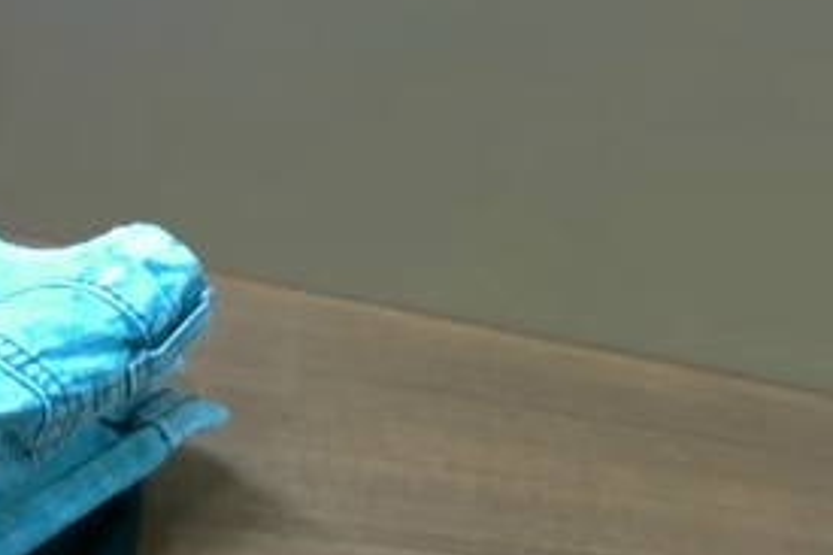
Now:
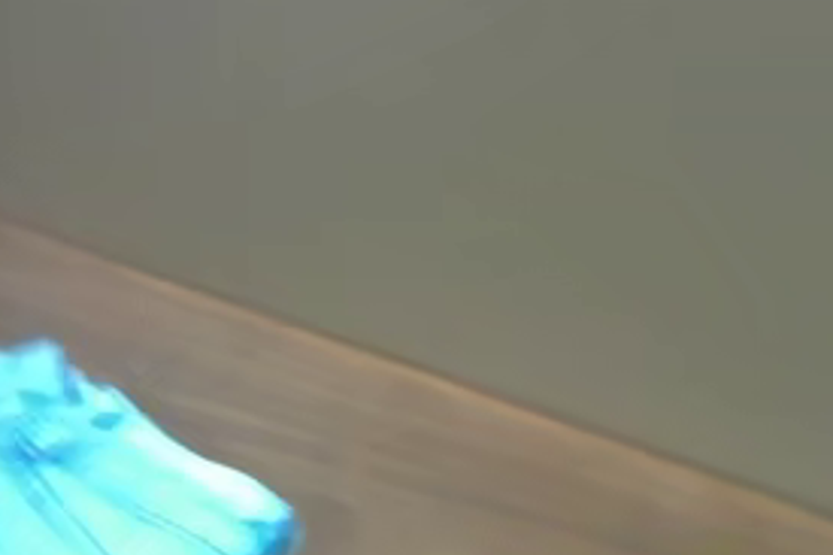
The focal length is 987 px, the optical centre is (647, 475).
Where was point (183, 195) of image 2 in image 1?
[43, 110]
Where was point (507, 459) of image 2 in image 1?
[459, 359]
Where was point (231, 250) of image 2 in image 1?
[106, 175]
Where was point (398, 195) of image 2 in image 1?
[291, 58]
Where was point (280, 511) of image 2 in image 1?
[184, 262]
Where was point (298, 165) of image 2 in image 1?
[174, 40]
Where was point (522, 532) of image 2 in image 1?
[492, 413]
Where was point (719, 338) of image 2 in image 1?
[672, 173]
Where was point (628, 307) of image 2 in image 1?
[566, 155]
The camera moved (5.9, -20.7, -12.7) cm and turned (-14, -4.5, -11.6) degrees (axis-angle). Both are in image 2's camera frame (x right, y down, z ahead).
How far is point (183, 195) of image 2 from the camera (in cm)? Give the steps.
In image 1: (43, 110)
Lens distortion: too large to triangulate
Estimated depth ≈ 60.8 cm
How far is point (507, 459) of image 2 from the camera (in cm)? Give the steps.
In image 1: (459, 359)
Lens distortion: small
With the camera's turn undone = (459, 359) rotated by (14, 4.5, 11.6) degrees = (582, 76)
Shift in y = 76 - 459 = -383 px
Pixels from centre = 76 - 475 = -399 px
Depth = (focal length × move down - pixels from centre × move ahead) / shift = (987 × (-20.7) - (-399) × (-12.7)) / (-383) = (-20430.9 - 5067.3) / (-383) = -25498.2 / (-383) = 66.6 cm
